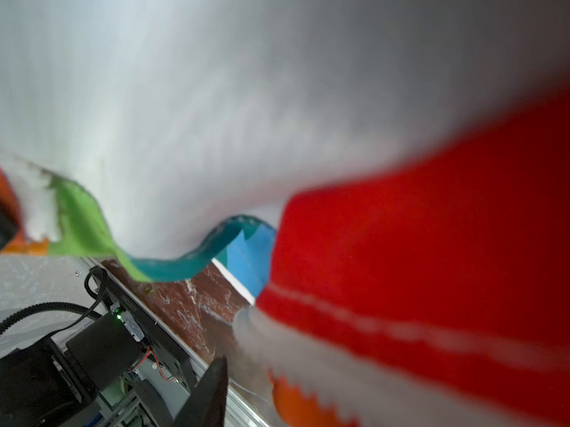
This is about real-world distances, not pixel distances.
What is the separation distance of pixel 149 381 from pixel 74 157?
702 millimetres

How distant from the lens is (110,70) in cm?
3.9

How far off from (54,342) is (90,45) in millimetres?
342

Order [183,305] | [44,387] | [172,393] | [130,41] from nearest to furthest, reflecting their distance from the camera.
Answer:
1. [130,41]
2. [183,305]
3. [44,387]
4. [172,393]

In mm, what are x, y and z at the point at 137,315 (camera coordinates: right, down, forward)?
(-162, 105, 282)

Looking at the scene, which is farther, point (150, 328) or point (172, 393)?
point (172, 393)

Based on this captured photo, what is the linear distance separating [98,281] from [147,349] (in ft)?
0.38

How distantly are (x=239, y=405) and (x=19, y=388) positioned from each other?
7.41 inches

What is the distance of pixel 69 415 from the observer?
21.9 centimetres

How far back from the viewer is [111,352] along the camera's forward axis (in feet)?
0.88

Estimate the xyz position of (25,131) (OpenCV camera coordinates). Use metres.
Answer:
(-0.046, -0.014, 0.046)

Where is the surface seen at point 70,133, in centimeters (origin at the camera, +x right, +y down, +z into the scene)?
(-3.8, -1.3, 4.6)

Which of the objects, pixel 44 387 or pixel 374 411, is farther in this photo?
pixel 44 387

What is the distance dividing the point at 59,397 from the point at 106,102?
300 millimetres

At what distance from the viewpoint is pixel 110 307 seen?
1.133 ft

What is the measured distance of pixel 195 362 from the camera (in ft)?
0.81

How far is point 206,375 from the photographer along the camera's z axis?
0.261 ft

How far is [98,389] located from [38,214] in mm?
278

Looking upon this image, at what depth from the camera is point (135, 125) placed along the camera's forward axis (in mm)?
42

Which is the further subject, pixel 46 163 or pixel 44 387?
pixel 44 387

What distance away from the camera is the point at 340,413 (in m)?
0.05

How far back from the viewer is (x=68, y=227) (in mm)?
65

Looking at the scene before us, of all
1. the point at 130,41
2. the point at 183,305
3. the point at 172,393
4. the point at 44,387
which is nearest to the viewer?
the point at 130,41
